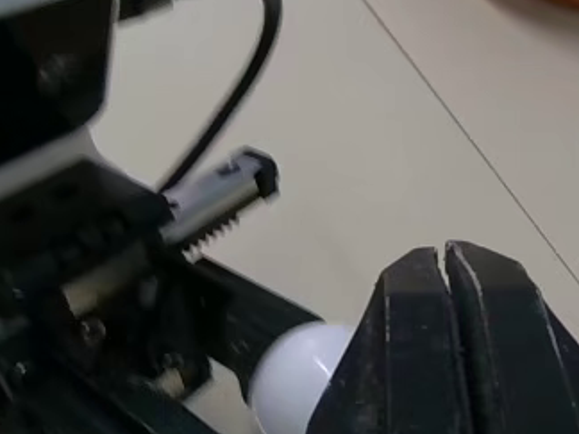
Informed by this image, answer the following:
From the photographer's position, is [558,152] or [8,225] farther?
[558,152]

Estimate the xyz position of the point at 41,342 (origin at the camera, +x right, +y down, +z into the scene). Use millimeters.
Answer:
(-47, 24, 143)

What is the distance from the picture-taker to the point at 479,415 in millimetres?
63

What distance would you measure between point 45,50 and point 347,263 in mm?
199

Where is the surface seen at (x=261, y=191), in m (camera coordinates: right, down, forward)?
(-0.006, -0.006, 0.181)

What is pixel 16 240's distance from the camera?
0.480 feet

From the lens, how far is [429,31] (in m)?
0.427

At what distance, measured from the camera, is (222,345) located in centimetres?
16.4

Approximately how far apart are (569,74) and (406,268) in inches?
14.53

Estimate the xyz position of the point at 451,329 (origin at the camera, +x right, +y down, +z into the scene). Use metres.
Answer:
(0.017, 0.012, 0.070)

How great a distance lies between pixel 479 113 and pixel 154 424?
30.2cm

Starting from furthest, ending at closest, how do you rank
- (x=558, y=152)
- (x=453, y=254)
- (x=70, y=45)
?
(x=558, y=152), (x=70, y=45), (x=453, y=254)

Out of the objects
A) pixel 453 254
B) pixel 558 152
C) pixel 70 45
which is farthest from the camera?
pixel 558 152

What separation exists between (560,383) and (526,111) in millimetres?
345

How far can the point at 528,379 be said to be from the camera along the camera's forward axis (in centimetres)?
6.4

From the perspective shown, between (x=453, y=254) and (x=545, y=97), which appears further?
(x=545, y=97)

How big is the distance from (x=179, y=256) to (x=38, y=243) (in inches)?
1.30

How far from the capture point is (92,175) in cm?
16.1

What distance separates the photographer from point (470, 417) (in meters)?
0.063

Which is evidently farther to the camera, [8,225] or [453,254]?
[8,225]

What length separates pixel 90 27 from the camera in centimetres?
13.4

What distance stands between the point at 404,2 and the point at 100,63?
0.340 meters

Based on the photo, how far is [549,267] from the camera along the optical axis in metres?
0.312
